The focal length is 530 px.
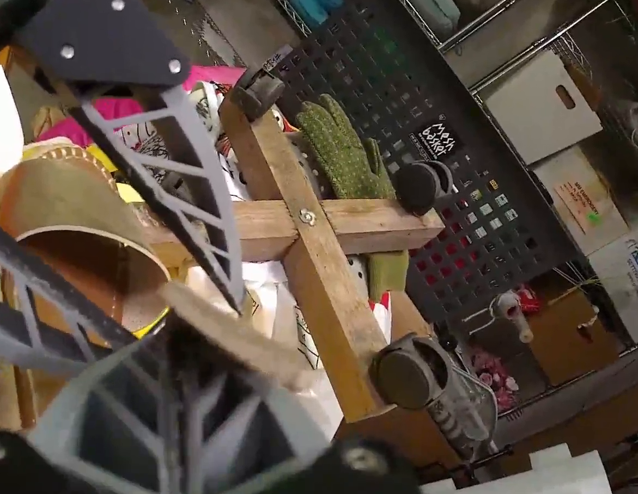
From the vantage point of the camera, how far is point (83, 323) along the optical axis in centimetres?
11.9

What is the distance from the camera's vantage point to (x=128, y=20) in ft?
0.357

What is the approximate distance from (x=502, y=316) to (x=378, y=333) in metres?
1.949

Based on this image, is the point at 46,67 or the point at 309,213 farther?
the point at 309,213

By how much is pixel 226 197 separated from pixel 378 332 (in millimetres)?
320

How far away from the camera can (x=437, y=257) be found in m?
0.828

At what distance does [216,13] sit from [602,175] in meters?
1.845

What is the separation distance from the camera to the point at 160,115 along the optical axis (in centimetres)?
11.9

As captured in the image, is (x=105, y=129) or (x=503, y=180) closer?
(x=105, y=129)

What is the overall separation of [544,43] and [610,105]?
0.344 metres

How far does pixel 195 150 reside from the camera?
126 mm

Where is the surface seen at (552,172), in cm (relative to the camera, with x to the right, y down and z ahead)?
(88.6, -27.3, 212.3)

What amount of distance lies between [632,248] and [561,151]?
17.87 inches

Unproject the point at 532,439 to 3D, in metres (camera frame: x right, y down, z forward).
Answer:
(1.019, 0.904, 2.663)

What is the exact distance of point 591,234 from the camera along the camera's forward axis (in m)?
2.141

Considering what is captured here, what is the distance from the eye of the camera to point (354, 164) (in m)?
0.592

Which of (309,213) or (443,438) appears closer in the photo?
(309,213)

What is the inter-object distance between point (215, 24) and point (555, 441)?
2.616 metres

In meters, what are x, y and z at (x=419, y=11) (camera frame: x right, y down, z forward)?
(0.418, -0.912, 2.091)

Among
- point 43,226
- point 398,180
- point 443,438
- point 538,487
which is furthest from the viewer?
point 443,438

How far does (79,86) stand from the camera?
108 mm

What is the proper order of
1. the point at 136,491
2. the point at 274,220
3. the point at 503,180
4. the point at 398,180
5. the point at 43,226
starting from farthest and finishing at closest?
the point at 503,180 → the point at 398,180 → the point at 274,220 → the point at 43,226 → the point at 136,491

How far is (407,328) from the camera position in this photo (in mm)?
794
